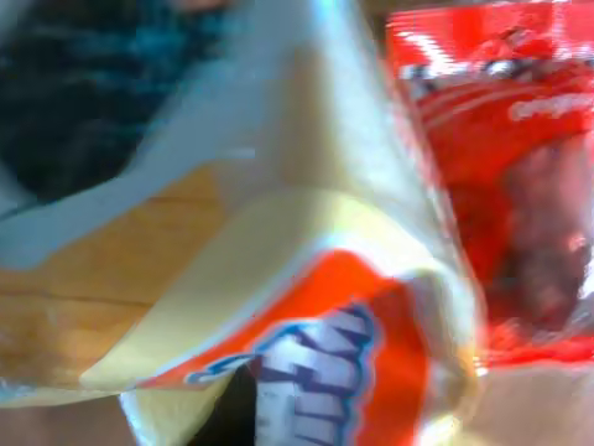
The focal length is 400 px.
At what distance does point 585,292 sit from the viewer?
157 mm

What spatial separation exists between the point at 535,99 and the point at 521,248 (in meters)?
0.060

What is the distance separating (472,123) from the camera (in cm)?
16.6

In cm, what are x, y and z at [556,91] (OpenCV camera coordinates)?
(10.5, -5.3, 16.3)

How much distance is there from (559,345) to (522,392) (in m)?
0.063

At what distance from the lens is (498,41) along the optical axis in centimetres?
16.3

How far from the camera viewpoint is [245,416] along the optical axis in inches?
2.47

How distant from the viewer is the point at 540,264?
16.0 cm

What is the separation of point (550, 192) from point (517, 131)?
0.090 ft

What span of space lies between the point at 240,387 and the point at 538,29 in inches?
7.00

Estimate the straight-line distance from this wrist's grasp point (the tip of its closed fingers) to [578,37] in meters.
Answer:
0.176

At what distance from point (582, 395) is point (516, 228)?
0.358ft

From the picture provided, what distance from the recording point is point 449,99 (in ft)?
0.551

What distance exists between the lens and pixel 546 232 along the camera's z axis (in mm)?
161

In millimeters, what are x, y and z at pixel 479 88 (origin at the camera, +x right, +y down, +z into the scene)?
(75, -55, 166)

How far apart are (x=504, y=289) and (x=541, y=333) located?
0.021 m

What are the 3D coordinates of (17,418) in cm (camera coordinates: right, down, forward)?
(-15.6, 10.9, 22.0)

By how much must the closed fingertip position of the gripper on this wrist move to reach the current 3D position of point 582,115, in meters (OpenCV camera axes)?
(0.116, -0.078, 0.067)

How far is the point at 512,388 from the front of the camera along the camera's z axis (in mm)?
205

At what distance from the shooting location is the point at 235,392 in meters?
0.070
